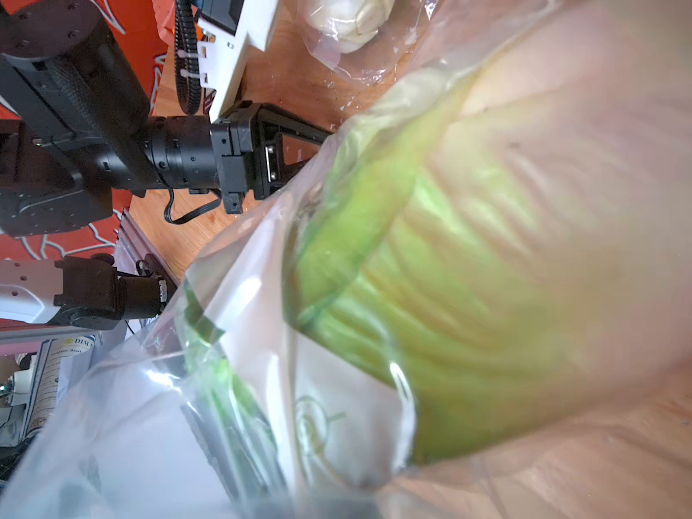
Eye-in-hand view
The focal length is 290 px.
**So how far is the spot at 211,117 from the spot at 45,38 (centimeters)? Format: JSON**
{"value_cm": 9.5}

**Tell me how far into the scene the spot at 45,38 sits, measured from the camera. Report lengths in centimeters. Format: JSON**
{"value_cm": 14.5}

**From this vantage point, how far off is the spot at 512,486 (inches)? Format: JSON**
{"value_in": 7.3}

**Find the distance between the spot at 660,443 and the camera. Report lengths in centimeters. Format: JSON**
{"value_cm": 15.5}

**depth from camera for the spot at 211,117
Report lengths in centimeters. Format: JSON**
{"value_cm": 20.8}

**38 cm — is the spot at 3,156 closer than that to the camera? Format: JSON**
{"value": true}

